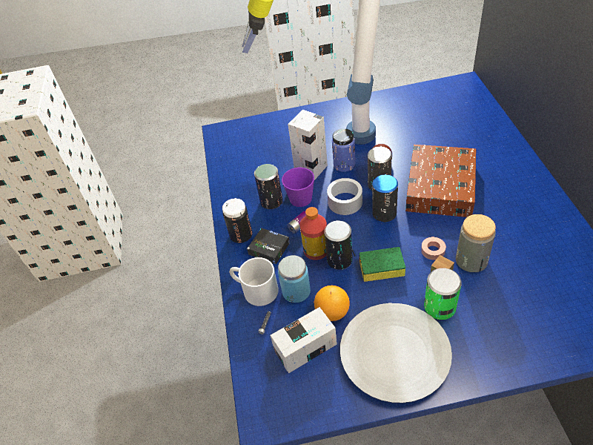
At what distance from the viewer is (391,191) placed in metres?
1.410

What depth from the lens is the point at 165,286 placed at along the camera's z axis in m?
2.364

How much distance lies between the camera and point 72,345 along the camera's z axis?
2.214 meters

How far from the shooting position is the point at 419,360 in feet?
3.992

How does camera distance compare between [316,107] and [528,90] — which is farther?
[316,107]

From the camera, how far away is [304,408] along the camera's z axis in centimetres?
117.6

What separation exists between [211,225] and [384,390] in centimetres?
155.7

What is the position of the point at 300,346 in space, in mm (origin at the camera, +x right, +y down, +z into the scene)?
(9, 268, 1190)

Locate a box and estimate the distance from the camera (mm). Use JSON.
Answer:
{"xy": [308, 142], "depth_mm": 1527}

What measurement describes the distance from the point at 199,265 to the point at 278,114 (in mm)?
869

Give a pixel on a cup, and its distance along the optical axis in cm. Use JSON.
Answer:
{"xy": [299, 182], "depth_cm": 158.7}

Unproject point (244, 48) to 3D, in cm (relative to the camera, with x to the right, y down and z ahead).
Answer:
(-14.6, -49.3, 156.2)

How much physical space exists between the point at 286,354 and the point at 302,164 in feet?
2.061

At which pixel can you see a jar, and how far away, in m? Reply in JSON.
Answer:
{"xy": [475, 242], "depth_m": 1.274}

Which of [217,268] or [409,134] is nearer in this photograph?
[409,134]

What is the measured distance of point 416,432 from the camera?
185.2cm

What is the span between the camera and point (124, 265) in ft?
8.097

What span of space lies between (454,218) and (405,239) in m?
0.151

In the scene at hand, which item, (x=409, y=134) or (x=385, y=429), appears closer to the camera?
(x=409, y=134)

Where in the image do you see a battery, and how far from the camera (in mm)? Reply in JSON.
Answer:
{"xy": [295, 222], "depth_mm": 1487}

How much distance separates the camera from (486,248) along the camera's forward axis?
129.0 cm
